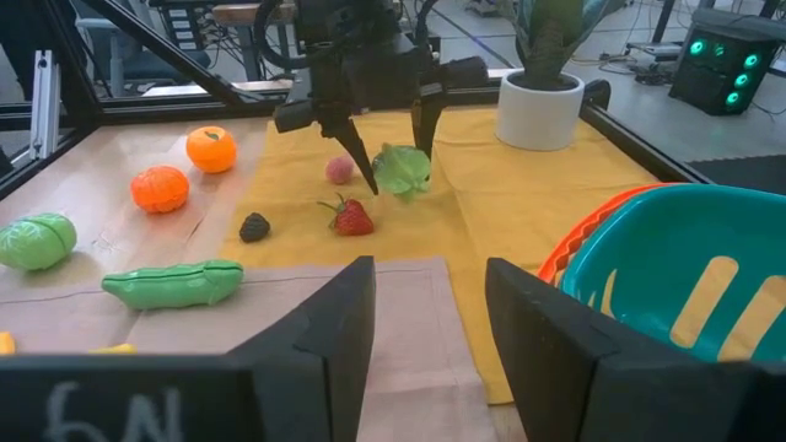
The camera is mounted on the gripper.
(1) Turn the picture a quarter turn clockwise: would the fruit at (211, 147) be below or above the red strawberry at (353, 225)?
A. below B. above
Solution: B
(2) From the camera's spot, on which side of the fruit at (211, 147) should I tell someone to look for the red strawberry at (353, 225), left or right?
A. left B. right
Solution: B
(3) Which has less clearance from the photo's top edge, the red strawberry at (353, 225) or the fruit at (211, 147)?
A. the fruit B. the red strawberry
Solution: A
